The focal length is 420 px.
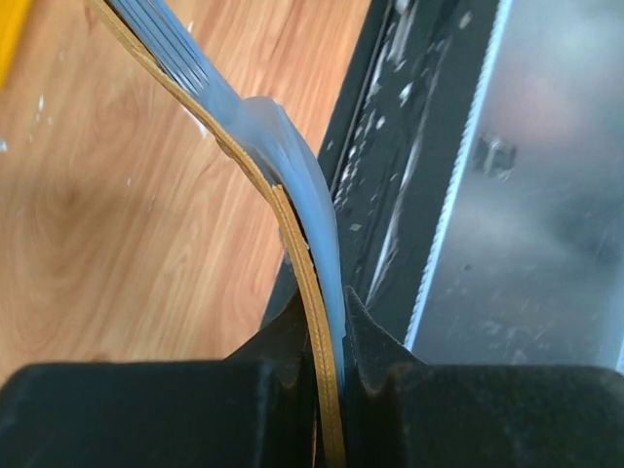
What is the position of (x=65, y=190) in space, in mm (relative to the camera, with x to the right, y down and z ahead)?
(-183, -32, 321)

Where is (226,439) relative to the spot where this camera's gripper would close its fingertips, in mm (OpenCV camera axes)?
(-14, -3, -115)

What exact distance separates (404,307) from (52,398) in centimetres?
40.8

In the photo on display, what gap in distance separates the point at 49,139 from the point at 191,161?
3.94 inches

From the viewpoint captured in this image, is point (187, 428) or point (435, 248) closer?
point (187, 428)

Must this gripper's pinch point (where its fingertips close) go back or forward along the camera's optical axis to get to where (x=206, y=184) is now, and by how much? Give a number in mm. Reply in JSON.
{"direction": "forward", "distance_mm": 206}

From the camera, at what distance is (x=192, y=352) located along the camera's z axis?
356mm

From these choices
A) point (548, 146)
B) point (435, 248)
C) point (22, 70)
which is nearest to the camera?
point (22, 70)

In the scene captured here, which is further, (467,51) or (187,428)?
(467,51)

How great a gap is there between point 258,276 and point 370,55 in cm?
23.6

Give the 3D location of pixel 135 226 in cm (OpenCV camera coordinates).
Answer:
(-13.9, -0.6, 33.8)

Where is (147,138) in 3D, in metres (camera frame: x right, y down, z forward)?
(-0.129, -0.075, 0.339)

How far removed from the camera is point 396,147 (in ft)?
1.360

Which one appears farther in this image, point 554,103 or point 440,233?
point 554,103

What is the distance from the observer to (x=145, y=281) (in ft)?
1.123

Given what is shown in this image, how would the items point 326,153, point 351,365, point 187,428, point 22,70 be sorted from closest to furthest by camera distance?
point 187,428 → point 351,365 → point 22,70 → point 326,153

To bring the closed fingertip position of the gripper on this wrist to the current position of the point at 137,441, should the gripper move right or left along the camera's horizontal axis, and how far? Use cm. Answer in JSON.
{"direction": "left", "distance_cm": 2.0}

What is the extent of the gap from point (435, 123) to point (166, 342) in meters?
0.328

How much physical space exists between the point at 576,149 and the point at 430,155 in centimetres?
21.9

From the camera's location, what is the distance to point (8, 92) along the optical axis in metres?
0.307

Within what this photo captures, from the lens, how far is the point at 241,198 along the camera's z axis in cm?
36.5

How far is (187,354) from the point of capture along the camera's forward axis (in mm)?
355

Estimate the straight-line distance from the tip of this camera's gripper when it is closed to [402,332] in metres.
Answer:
0.297

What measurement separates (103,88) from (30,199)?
98mm

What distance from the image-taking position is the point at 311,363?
8.4 cm

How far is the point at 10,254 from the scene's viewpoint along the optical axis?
311 millimetres

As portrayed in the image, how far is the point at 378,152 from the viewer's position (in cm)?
40.9
